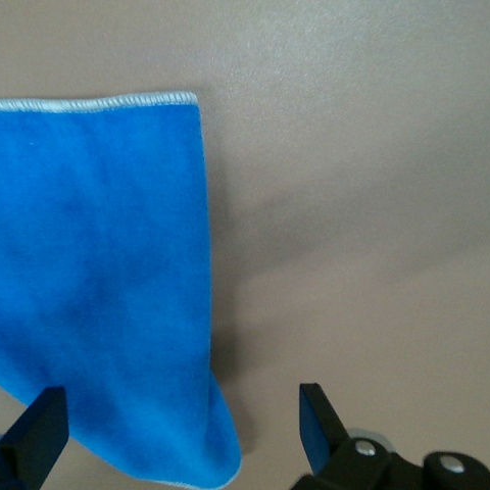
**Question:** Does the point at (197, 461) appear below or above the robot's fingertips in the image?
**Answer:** below

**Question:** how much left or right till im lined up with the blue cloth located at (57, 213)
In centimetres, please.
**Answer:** left by 8

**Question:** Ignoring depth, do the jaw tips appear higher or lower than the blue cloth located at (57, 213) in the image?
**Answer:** lower

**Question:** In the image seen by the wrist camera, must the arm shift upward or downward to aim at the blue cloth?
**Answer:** up

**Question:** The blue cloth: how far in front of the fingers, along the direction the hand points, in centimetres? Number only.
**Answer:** 7

